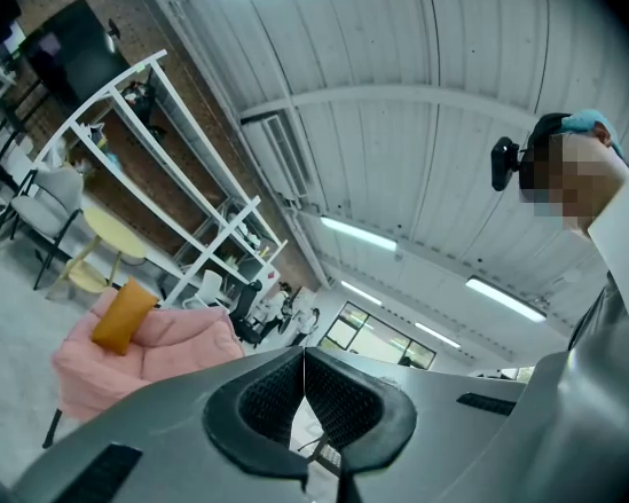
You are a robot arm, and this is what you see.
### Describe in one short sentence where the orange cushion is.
The orange cushion is on the pink seat.

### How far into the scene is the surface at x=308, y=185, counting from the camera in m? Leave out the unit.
2.80

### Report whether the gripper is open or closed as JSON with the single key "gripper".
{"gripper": "closed"}

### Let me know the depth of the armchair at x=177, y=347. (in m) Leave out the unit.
0.67

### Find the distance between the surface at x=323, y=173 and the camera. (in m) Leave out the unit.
2.41

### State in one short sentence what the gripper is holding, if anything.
The gripper is not holding anything.

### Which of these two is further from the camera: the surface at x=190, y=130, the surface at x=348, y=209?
surface at x=348, y=209

